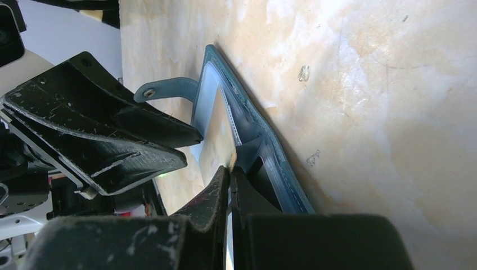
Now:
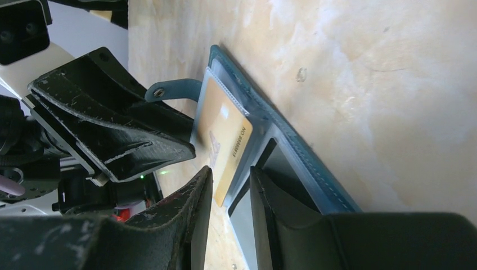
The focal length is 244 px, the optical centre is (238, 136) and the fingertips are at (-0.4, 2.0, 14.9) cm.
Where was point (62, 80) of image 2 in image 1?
[37, 91]
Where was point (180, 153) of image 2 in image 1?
[171, 162]
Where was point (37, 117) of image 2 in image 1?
[15, 131]
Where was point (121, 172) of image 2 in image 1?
[110, 185]
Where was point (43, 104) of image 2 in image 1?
[18, 119]
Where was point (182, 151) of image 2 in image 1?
[172, 160]
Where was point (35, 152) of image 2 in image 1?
[19, 166]
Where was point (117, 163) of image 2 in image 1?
[105, 176]
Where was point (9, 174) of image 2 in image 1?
out of view
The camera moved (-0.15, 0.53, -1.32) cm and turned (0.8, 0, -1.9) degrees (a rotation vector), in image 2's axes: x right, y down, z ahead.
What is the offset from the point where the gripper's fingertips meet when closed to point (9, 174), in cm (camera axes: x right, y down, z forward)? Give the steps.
In image 1: out of view, so can't triangulate
Depth ≈ 25.3 cm
Right of the camera ≈ -24.1 cm
Down from the camera ≈ 4.0 cm
Offset = (right, down, depth) − fingertips = (-24.1, 4.0, 25.3) − (-0.4, 2.0, 14.9) = (-23.7, 2.0, 10.4) cm
Is that point where the fingertips would close? no
